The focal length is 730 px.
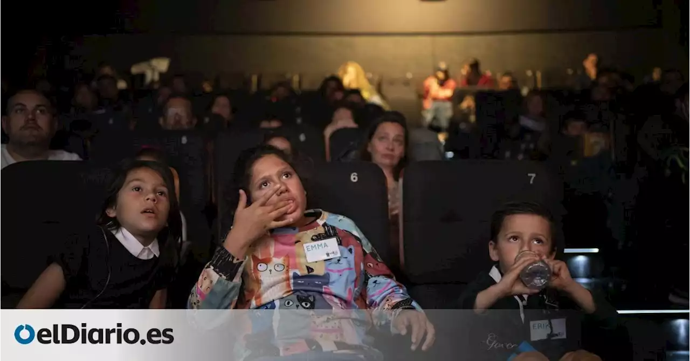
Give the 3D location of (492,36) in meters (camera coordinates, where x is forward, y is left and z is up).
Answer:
(8.46, -1.72, 1.68)

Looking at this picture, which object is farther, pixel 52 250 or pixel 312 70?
pixel 312 70

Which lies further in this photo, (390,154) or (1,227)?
(390,154)

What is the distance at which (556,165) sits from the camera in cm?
238

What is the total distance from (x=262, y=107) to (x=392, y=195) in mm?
2510

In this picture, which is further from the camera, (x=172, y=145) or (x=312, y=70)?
(x=312, y=70)

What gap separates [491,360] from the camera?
76.4 inches

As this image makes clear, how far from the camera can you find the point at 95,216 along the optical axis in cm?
210

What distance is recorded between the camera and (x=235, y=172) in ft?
6.79

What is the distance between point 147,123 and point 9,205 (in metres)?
1.66

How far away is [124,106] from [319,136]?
6.31 ft

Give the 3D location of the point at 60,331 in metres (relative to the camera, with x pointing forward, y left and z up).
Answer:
(1.90, 0.74, -0.39)

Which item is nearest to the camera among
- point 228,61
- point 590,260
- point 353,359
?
point 353,359

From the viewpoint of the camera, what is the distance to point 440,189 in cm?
219

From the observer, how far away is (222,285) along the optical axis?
1811mm

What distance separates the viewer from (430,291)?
2154mm

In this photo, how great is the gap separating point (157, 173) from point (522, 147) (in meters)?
2.68

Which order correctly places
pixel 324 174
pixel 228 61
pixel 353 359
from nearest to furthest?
pixel 353 359
pixel 324 174
pixel 228 61

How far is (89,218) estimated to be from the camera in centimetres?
211

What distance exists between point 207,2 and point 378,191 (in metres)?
6.51

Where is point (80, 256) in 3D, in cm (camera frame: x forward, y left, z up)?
(201, 73, -21)

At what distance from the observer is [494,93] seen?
16.4 feet

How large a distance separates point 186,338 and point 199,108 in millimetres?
2784
